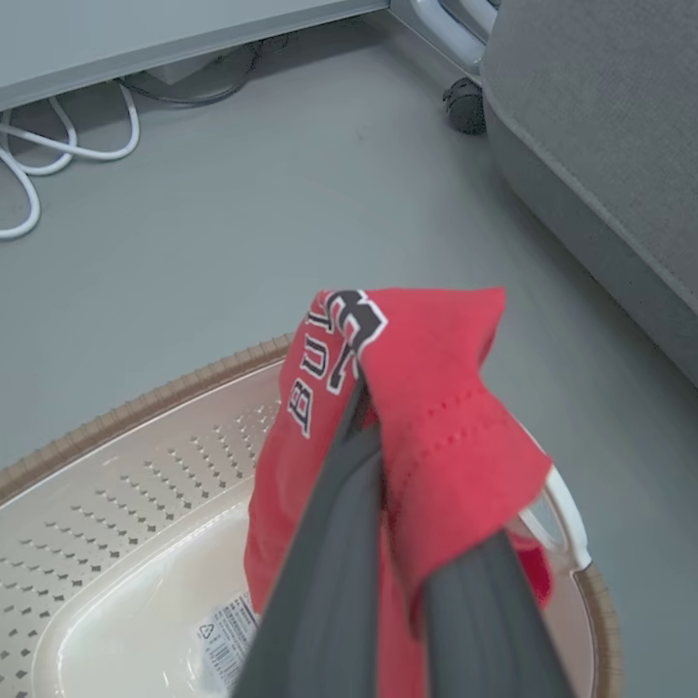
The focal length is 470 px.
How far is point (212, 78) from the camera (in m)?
0.539
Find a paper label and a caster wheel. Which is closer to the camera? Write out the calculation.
Paper label: at (228, 628), depth ≈ 29.6 cm
Caster wheel: at (464, 105), depth ≈ 55.7 cm
Compare the depths: 29.6 < 55.7
Answer: paper label
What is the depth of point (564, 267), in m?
0.507
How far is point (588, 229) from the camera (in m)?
0.402
